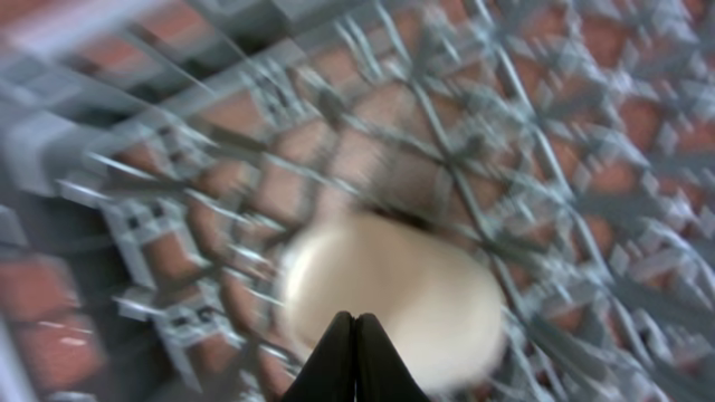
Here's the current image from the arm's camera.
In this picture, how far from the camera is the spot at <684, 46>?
21.3 cm

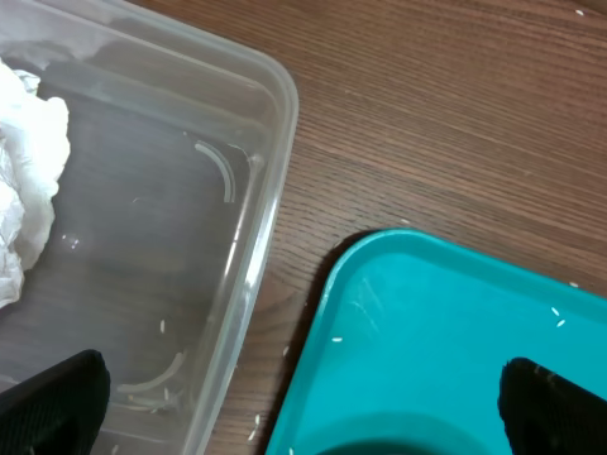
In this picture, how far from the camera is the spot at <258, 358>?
24.6 cm

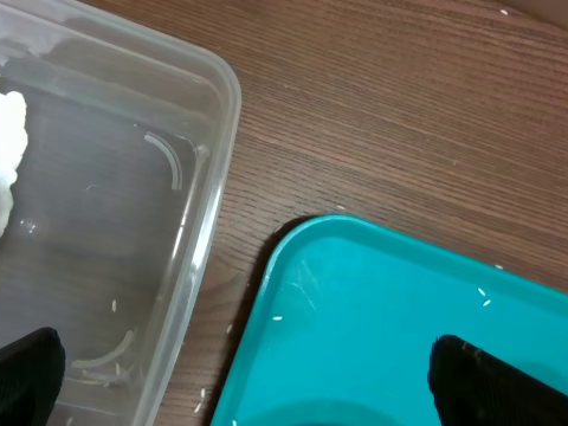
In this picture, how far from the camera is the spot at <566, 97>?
31.8 cm

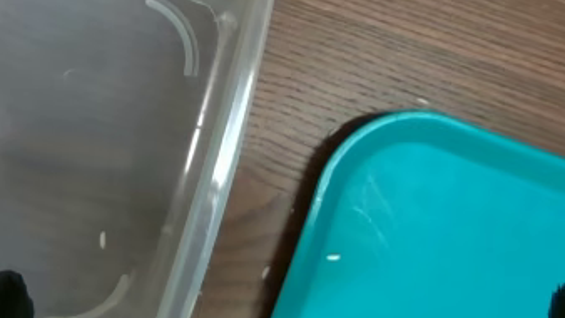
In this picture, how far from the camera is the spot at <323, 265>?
25.6 cm

